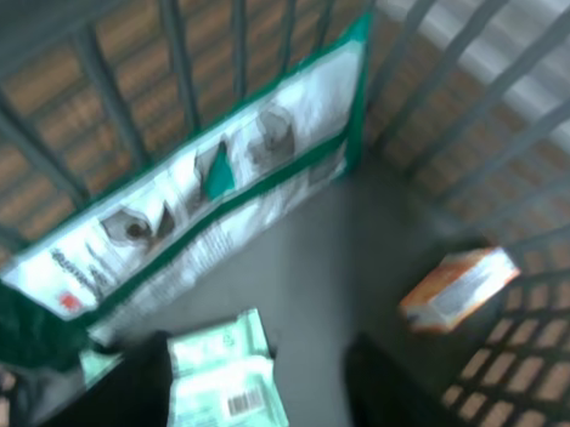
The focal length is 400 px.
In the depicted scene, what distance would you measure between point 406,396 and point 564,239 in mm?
273

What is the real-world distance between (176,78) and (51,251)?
10.7 cm

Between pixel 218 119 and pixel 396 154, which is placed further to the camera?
pixel 396 154

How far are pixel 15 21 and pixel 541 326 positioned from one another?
331 mm

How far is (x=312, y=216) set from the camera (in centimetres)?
34.3

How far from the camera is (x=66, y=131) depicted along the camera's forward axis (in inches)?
5.98

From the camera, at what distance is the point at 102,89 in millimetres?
150

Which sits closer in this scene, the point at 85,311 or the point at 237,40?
the point at 237,40

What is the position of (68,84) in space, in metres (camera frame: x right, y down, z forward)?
(-0.078, -0.047, 0.136)

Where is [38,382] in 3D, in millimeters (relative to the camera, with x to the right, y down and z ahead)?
(-181, 125, 274)

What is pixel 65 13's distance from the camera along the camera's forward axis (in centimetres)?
11.5

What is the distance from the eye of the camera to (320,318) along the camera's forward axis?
318mm

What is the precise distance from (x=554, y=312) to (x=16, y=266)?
330mm

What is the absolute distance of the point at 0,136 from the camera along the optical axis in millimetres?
130

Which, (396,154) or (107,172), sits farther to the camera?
(396,154)

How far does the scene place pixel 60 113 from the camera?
143 mm

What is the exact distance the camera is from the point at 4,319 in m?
0.19

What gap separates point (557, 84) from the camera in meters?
0.22

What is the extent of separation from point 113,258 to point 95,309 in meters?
0.04

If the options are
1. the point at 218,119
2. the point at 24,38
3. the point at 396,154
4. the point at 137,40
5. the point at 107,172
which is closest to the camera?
the point at 24,38

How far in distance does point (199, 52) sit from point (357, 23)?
0.399 feet

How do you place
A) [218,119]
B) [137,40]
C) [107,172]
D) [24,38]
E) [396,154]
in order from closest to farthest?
1. [24,38]
2. [137,40]
3. [107,172]
4. [218,119]
5. [396,154]

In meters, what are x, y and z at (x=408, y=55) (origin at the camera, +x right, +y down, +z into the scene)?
(0.082, -0.106, 0.270)
